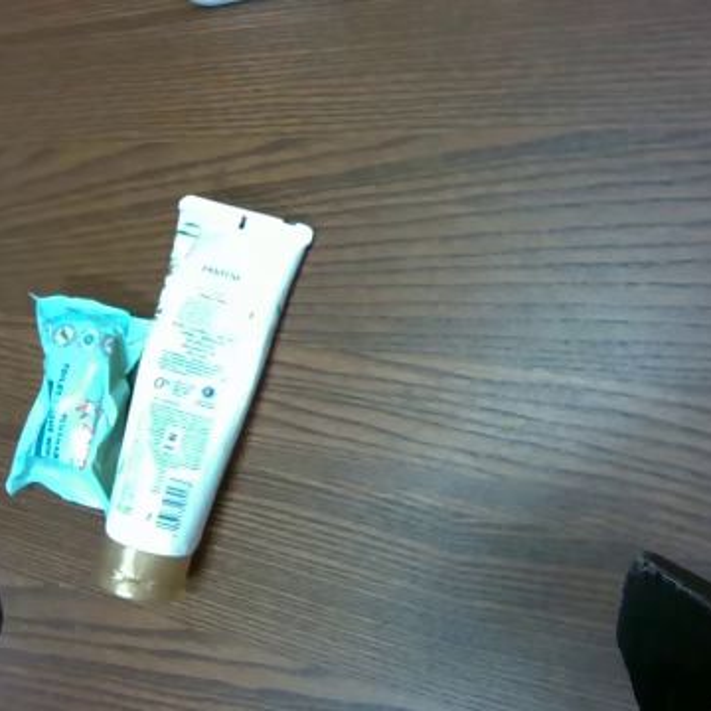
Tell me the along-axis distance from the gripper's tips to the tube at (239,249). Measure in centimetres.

Depth-wise, along the approach, the tube at (239,249) lies in front of the fingers by 26.9 centimetres.

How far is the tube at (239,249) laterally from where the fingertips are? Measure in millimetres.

For the fingers to line up with the tube at (239,249), the hand should shift 38 millimetres to the left.

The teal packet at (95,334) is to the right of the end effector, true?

Nope.

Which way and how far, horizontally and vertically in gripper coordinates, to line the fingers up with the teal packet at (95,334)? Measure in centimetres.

To line the gripper up with the teal packet at (95,334) in its own frame, it should move 12.4 centimetres to the left and 7.3 centimetres down.

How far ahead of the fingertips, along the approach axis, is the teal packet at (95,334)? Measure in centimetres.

Along the gripper's pointing direction, the teal packet at (95,334) lies ahead of the fingertips by 26.9 centimetres.

